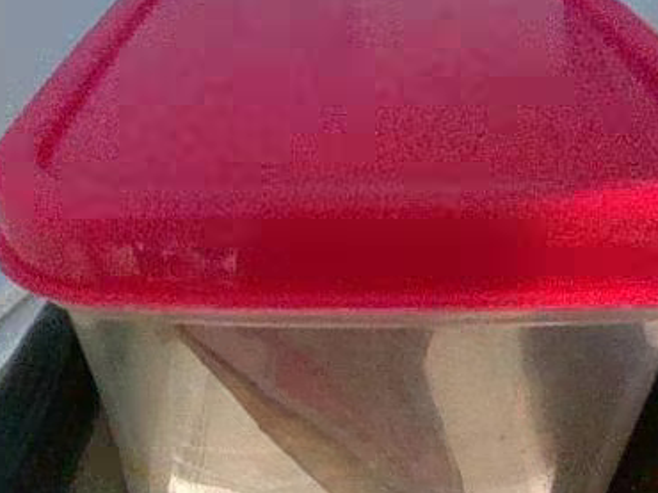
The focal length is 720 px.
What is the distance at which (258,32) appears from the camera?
85 millimetres

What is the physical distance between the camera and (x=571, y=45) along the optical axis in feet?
0.26

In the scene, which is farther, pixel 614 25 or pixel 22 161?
pixel 614 25

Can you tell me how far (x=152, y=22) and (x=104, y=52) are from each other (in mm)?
12

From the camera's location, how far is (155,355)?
0.06 metres

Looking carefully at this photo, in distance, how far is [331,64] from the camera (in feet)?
0.25

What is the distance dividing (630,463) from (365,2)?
6.1 cm

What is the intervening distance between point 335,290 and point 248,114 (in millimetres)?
22

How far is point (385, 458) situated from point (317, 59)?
4.2cm

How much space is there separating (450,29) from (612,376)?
0.04m

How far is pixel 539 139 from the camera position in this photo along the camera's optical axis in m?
0.06

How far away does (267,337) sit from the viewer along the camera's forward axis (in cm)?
6.1

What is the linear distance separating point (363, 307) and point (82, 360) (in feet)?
0.10

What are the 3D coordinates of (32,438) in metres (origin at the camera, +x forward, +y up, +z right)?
(0.061, -0.017, -0.026)

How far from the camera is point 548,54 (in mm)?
77

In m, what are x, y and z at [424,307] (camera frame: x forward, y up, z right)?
(0.055, -0.005, 0.007)

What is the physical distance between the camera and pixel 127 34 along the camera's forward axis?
0.08 m

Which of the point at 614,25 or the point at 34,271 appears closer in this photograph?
the point at 34,271

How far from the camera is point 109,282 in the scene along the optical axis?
55 mm

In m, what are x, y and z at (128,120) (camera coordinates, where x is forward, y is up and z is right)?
(0.067, 0.012, -0.019)
